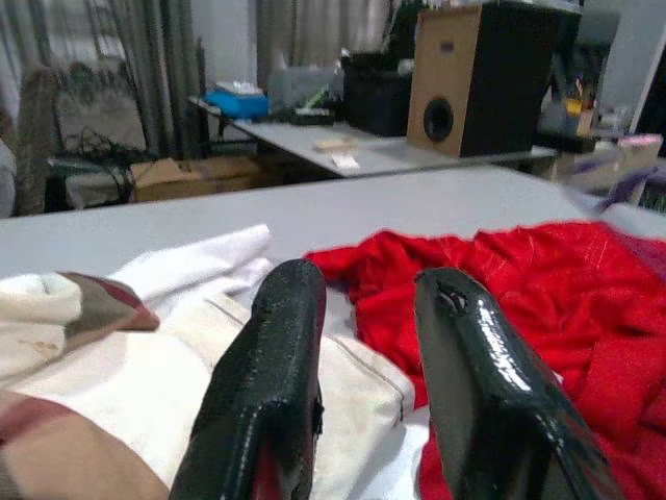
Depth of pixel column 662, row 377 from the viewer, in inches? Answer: I'd estimate 11.3 in.
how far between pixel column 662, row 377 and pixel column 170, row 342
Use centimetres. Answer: Close to 32.3 cm.
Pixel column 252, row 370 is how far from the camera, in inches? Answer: Its depth is about 2.5 in.
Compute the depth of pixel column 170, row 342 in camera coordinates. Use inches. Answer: The camera is 8.7 in from pixel column 170, row 342.
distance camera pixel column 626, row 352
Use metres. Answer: I'd say 0.306 m.
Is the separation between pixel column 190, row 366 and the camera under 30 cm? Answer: yes
